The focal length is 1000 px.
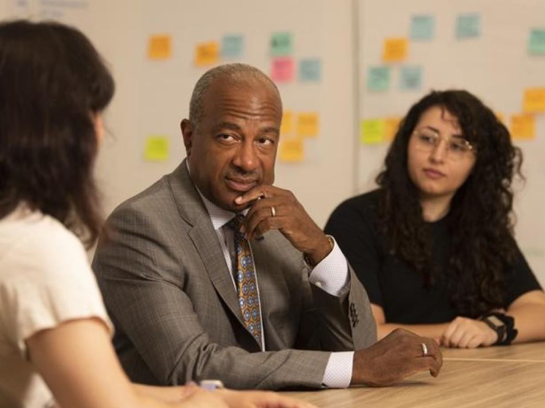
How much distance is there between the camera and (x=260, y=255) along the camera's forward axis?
260cm

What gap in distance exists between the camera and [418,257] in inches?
135

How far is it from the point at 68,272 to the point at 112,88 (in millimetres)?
322

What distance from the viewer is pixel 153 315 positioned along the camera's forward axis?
2177 mm

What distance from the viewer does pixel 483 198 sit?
3554 millimetres

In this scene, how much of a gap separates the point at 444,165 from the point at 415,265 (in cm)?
36

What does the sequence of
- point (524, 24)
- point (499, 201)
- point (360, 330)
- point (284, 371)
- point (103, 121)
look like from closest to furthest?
point (103, 121) < point (284, 371) < point (360, 330) < point (499, 201) < point (524, 24)

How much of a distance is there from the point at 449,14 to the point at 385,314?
175 cm

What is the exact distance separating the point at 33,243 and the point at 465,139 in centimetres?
239

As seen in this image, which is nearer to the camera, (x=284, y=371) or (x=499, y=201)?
(x=284, y=371)

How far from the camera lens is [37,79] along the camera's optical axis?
142 centimetres

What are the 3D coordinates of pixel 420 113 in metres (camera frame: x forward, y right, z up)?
(3.61, 0.53, 0.33)

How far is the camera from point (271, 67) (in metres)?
4.81

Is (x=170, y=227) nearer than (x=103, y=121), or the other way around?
(x=103, y=121)

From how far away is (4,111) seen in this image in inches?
55.3

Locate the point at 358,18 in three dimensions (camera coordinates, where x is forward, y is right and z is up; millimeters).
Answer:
(4710, 405, 873)

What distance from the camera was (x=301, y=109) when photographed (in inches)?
188

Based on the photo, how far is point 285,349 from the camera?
224cm

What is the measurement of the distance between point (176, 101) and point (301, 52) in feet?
2.15

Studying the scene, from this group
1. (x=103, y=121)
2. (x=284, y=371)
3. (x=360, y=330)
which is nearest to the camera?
(x=103, y=121)

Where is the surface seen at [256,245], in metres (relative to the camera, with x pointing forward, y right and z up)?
(2.62, -0.04, -0.11)

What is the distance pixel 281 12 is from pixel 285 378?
297cm

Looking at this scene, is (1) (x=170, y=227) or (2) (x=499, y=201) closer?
(1) (x=170, y=227)
